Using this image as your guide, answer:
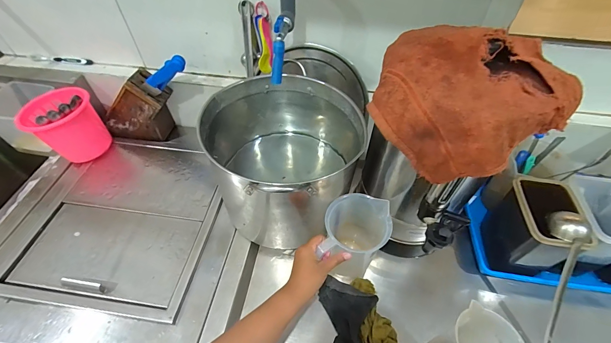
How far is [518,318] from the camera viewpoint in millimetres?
602

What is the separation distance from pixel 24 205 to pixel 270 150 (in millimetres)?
633

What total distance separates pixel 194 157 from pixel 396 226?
55.3cm

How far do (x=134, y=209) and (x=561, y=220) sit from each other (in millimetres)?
880

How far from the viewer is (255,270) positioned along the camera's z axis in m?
0.640

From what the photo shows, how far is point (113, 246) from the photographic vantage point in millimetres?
649

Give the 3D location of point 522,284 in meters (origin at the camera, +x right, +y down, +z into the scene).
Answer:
(0.455, 0.237, 0.613)

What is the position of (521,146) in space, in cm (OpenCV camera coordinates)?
(48.8, -5.5, 66.0)

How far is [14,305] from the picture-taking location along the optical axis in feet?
1.911

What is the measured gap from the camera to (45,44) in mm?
808

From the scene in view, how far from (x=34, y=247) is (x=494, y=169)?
0.909m

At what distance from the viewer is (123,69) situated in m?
0.837

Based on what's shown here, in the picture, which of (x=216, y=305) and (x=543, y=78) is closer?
(x=543, y=78)

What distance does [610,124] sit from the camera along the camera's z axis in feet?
2.266

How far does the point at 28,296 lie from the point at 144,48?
61.8 cm

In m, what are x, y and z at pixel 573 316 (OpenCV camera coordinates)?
(0.556, 0.302, 0.608)

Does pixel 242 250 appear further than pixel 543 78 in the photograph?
Yes

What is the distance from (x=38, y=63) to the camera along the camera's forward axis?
837 millimetres

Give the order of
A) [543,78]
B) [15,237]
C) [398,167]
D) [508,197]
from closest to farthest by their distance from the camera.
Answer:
1. [543,78]
2. [398,167]
3. [508,197]
4. [15,237]

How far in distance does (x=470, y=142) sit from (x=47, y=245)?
34.12 inches

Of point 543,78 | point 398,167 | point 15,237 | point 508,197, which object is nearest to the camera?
point 543,78

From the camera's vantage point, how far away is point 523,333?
563 mm

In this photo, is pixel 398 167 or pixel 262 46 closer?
pixel 398 167
